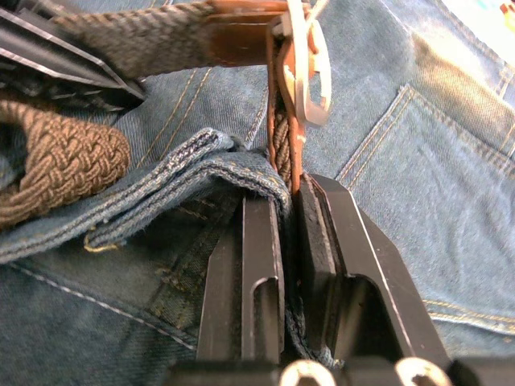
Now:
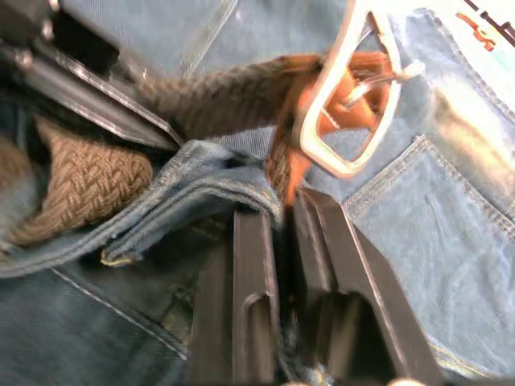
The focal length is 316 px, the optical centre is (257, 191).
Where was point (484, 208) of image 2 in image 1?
[478, 149]
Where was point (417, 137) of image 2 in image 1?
[401, 87]
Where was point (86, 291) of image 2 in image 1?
[65, 288]
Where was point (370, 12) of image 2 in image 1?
out of view
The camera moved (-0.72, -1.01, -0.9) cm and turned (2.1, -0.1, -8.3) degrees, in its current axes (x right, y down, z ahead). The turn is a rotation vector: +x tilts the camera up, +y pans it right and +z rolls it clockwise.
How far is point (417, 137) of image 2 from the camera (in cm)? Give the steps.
Match in image 1: (401, 87)
Lens distortion: small
Without the rotation = (401, 87) rotated by (-2.1, 0.1, 8.3) degrees = (413, 121)
Disparity in y = 121 - 137 = -16 px
Pixels from centre = 121 - 191 = -70 px
Depth = (focal length × move down - pixels from centre × move ahead) / disparity = (316 × (-1.01) - (-70) × (-0.9)) / (-16) = (-319.16 - 63) / (-16) = -382.16 / (-16) = 23.9 cm
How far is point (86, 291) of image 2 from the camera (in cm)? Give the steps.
Match in image 1: (65, 288)
Lens distortion: small
Without the rotation = (65, 288) rotated by (-2.1, 0.1, 8.3) degrees = (51, 272)
Disparity in x = 51 - 86 = -35 px
Pixels from centre = 51 - 257 = -206 px
Depth = (focal length × move right - pixels from centre × move ahead) / disparity = (316 × (-0.72) - (-206) × (-0.9)) / (-35) = (-227.52 - 185.4) / (-35) = -412.92 / (-35) = 11.8 cm
